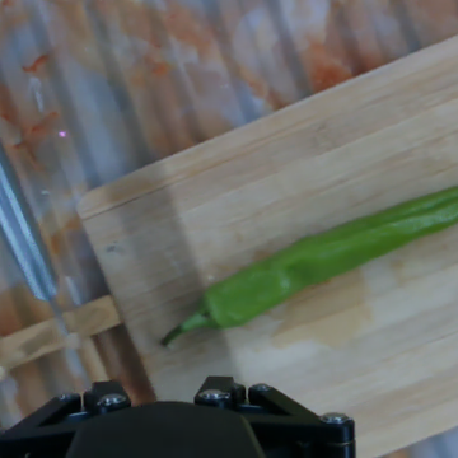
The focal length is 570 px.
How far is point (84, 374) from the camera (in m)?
0.411
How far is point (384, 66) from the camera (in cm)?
38.4
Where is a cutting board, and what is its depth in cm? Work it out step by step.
Pixel: (424, 341)
Edges: (308, 99), (445, 429)
Size in pixels = sqrt((445 - 308)^2 + (429 - 99)^2) = 357 px
Physical size ≈ 23.7 cm
Distance = focal length * physical size / size in pixels = 570 * 23.7 / 357 = 37.8 cm
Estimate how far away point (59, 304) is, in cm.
41.2
